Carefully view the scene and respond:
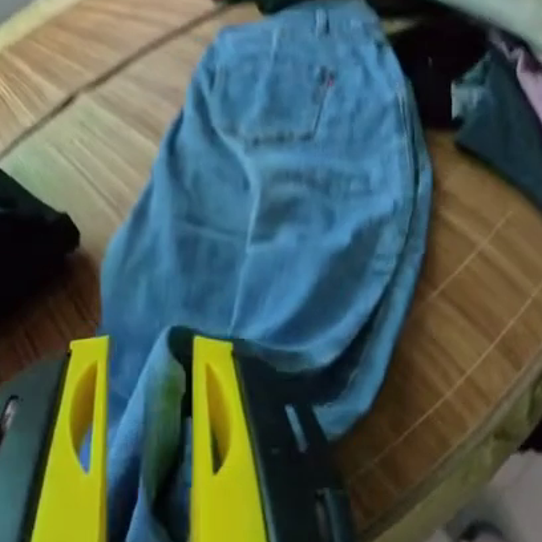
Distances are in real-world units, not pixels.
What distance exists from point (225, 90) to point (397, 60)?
0.966ft

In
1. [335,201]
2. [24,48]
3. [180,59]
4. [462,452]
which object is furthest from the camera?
[24,48]

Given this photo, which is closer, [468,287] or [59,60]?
[468,287]

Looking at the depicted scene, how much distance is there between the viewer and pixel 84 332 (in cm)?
43.0

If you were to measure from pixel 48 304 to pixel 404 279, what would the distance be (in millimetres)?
458

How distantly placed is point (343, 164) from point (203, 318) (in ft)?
0.862

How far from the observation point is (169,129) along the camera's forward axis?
55.5cm

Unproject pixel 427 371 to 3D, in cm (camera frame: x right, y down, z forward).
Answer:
(16.5, 9.3, 37.3)

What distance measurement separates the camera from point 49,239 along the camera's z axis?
0.438 metres

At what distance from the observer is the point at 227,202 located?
47.2 cm

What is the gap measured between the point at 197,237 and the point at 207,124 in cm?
21.6

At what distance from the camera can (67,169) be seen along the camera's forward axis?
1.976 ft

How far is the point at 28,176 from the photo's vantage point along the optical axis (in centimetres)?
61.5

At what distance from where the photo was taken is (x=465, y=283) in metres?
0.419

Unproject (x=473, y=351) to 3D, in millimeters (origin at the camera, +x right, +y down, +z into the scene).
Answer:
(220, 72, 380)

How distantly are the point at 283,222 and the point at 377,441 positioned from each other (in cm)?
25.4

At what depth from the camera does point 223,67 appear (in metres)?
0.619

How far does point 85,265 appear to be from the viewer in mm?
489

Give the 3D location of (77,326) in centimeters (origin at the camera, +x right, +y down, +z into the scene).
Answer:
(-24.8, 6.7, 43.7)

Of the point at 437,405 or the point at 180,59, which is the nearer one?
the point at 437,405

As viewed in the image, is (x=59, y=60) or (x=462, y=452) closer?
(x=462, y=452)

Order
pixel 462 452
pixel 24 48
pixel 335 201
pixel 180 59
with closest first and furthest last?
pixel 462 452 → pixel 335 201 → pixel 180 59 → pixel 24 48

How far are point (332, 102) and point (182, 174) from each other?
0.802ft
